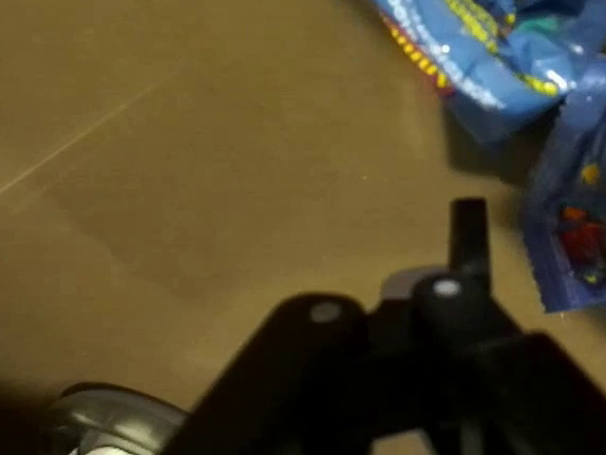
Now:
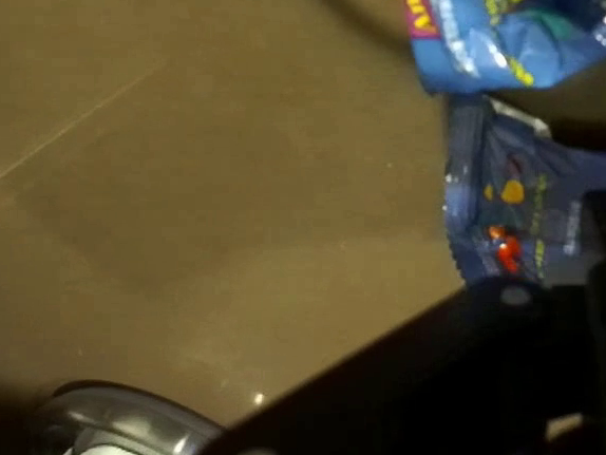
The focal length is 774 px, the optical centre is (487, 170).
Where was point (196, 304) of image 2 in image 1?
[191, 311]
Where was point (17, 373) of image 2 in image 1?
[29, 374]
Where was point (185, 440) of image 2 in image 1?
hidden
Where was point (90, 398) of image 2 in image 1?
[94, 400]
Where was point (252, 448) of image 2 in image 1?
on the gripper
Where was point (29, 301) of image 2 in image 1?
[36, 304]
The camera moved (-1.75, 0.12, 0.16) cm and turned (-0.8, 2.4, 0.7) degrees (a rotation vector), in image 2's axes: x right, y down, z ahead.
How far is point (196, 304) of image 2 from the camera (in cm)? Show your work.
In image 1: (191, 311)
Lens distortion: small
With the camera's turn undone = (191, 311) rotated by (0.8, -2.4, -0.7) degrees = (156, 306)
Shift in x = 156 - 196 = -40 px
Pixels from centre = 156 - 487 = -331 px
Depth = (focal length · move right - pixels from centre · move ahead) / shift = (774 · (-1.75) - (-331) · 0.16) / (-40) = (-1354.5 - (-52.96)) / (-40) = -1301.54 / (-40) = 32.5 cm
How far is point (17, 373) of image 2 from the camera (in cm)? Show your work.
In image 1: (29, 374)
Lens distortion: small
With the camera's turn undone = (29, 374) rotated by (0.8, -2.4, -0.7) degrees = (-12, 374)
Shift in x = -12 - 17 = -29 px
Pixels from centre = -12 - 487 = -499 px
Depth = (focal length · move right - pixels from centre · move ahead) / shift = (774 · (-1.75) - (-499) · 0.16) / (-29) = (-1354.5 - (-79.84)) / (-29) = -1274.66 / (-29) = 44.0 cm
